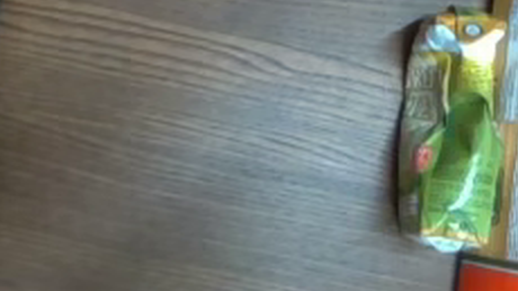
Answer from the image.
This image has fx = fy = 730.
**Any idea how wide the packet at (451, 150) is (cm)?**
5.4 centimeters

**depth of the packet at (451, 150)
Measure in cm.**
39.1 centimeters

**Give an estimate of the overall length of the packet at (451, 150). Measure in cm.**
12.8 centimeters

